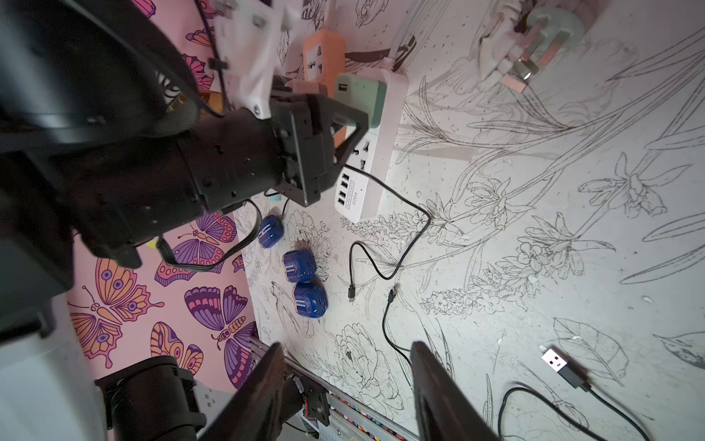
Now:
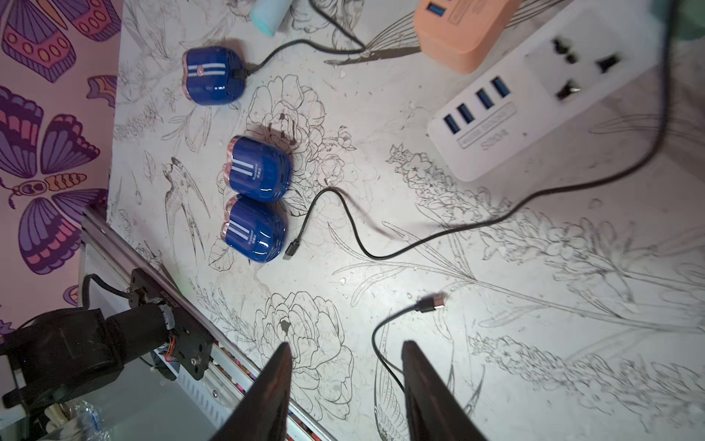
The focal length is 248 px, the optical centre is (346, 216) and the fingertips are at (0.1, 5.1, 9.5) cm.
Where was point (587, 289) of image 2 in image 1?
[444, 240]
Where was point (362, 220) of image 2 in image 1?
[348, 264]
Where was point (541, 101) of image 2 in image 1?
[358, 173]
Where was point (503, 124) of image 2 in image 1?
[354, 190]
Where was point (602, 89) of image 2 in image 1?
[370, 157]
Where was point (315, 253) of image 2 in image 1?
[340, 296]
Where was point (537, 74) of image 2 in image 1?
[352, 165]
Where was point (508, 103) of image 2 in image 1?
[350, 181]
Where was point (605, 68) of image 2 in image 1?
[366, 149]
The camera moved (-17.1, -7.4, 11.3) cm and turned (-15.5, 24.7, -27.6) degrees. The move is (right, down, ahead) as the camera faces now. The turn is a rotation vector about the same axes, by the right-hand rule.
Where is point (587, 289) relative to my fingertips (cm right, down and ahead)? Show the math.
Match in image 1: (444, 240)
Lens distortion: small
With the camera's turn undone = (444, 240) rotated by (15.5, -24.7, 27.6) degrees = (331, 190)
Parallax in x = 331 − 587 = -256 px
Pixels from centre = 331 − 346 = -15 px
Depth = (focal length × move right − pixels from centre × move ahead) ÷ parallax = (248 × (-17.1) − (-15) × 11.3) ÷ (-256) = (-4240.8 − (-169.5)) ÷ (-256) = -4071.3 ÷ (-256) = 15.9 cm
Right of the camera ≈ 15.5 cm
Down from the camera ≈ 4.4 cm
From the fingertips = (right, down, depth) − fingertips = (15.5, 4.4, 15.9) − (0.1, 5.1, 9.5) = (15.4, -0.7, 6.4) cm
Between the fingers? no
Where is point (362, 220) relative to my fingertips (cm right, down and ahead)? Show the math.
Match in image 1: (348, 264)
Lens distortion: small
With the camera's turn undone = (348, 264) rotated by (15.5, -24.7, 27.6) degrees = (230, 167)
Parallax in x = 230 − 362 = -132 px
Pixels from centre = 230 − 346 = -116 px
Depth = (focal length × move right − pixels from centre × move ahead) ÷ parallax = (248 × (-17.1) − (-116) × 11.3) ÷ (-132) = (-4240.8 − (-1310.8)) ÷ (-132) = -2930 ÷ (-132) = 22.2 cm
Right of the camera = (x − centre x) × depth ÷ focal length = (362 − 346) × 22.2 ÷ 248 = 1.4 cm
Down from the camera = (y − centre y) × depth ÷ focal length = (220 − 216) × 22.2 ÷ 248 = 0.4 cm
From the fingertips = (right, down, depth) − fingertips = (1.4, 0.4, 22.2) − (0.1, 5.1, 9.5) = (1.3, -4.7, 12.7) cm
Between the fingers? no
